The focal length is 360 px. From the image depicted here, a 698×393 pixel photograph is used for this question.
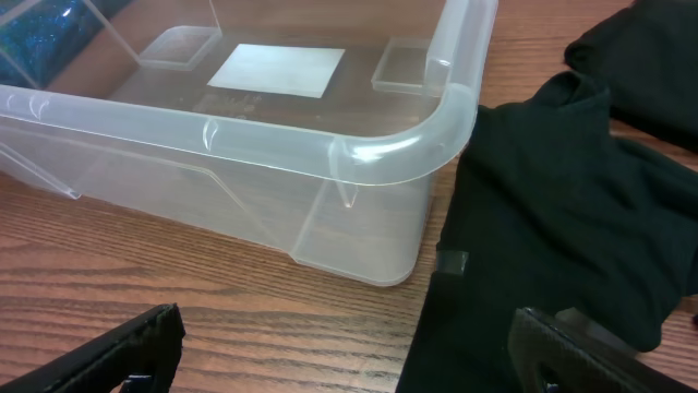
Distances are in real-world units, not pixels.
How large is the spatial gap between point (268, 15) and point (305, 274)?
0.330 metres

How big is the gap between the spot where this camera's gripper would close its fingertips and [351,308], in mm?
114

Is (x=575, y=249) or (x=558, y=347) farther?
(x=575, y=249)

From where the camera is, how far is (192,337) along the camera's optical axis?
20.9 centimetres

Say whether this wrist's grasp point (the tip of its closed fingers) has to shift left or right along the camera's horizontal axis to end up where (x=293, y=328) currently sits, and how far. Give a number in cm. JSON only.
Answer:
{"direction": "left", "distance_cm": 3.0}

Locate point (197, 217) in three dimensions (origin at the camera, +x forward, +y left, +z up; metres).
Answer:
(0.234, 0.098, -0.015)

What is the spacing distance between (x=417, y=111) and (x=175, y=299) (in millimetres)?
223

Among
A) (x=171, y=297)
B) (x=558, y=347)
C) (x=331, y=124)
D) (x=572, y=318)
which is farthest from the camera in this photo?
(x=331, y=124)

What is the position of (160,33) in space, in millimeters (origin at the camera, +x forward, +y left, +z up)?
(433, 228, 199)

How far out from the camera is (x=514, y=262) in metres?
0.195

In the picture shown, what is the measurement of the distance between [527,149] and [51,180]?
1.146 feet

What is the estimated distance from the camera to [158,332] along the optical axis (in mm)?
83

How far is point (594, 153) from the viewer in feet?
0.681

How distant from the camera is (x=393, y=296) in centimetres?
20.5

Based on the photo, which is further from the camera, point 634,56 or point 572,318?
point 634,56

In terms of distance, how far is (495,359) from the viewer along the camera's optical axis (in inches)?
6.77

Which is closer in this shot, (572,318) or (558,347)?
(558,347)

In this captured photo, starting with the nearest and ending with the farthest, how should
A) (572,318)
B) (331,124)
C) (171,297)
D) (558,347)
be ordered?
(558,347) < (572,318) < (171,297) < (331,124)

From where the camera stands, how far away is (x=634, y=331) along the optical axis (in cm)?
16.7

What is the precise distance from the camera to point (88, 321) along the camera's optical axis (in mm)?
226

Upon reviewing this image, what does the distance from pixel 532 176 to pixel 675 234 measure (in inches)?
2.89

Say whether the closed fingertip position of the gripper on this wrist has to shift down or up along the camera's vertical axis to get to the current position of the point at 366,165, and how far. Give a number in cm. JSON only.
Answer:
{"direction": "up", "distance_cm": 4.3}

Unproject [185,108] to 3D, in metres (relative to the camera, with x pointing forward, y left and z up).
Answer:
(0.335, 0.152, 0.082)

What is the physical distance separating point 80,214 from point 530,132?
0.337 m

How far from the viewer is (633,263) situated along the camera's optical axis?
18.0 cm

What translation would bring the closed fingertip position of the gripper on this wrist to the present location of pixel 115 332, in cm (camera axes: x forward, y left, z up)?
(-2.1, 4.8, 0.6)
